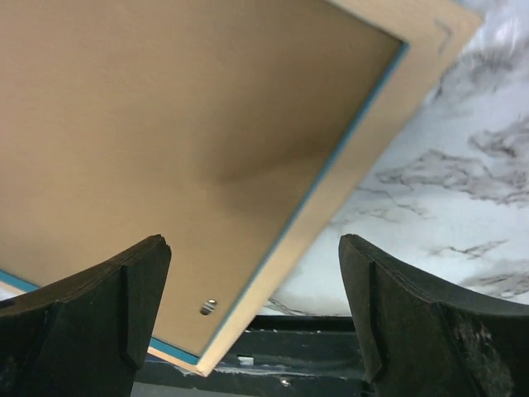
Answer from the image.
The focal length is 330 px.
**Please report the left/right offset of the brown board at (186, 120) from the gripper. Reply in plain English.**
The TCP must translate sideways to align with the brown board, by 33 mm left.

**how far do I still have to push forward to be even with the brown board
Reply in plain English.**
Along the gripper's pointing direction, the brown board lies ahead of the fingertips by 53 mm.

